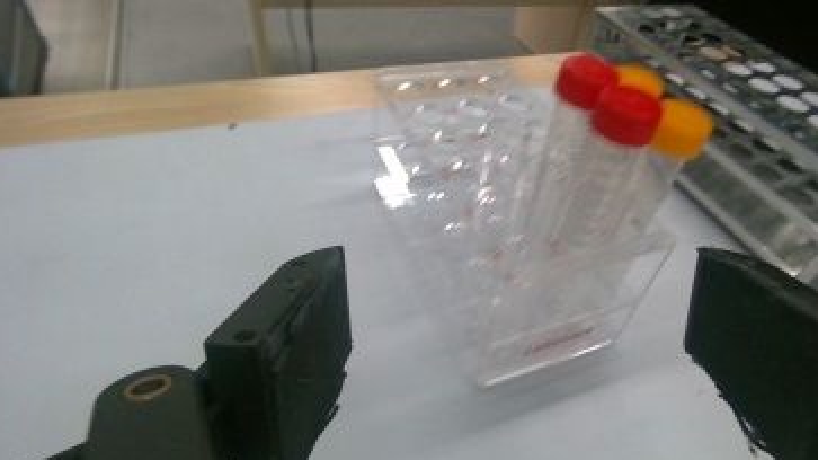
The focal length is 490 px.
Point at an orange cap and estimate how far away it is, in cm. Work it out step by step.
Pixel: (686, 127)
Opposite edges: (676, 155), (689, 105)
Size in pixels = √((689 - 676)² + (155 - 105)²) = 52 px
True size ≈ 1.8 cm
Distance = focal length · true size / size in pixels = 490 · 1.8 / 52 = 17.0 cm
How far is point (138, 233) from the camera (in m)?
0.253
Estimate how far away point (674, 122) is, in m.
0.158
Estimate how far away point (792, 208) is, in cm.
27.4
